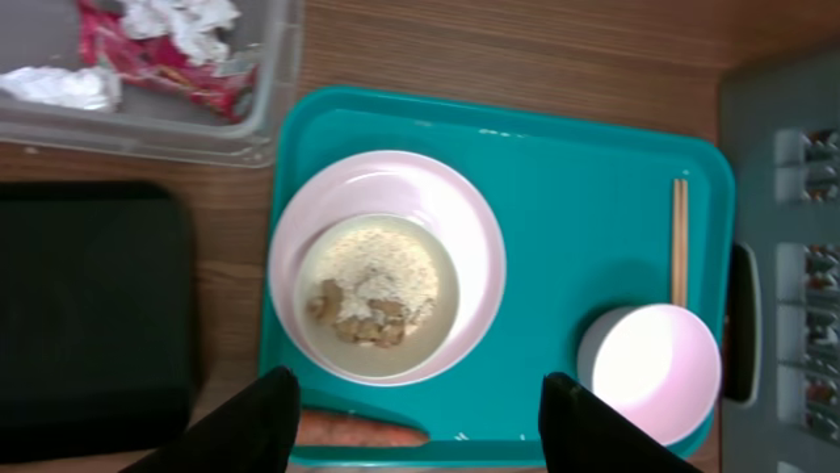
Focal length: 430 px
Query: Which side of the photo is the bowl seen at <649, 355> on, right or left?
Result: Right
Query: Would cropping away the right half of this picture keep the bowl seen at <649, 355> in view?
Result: No
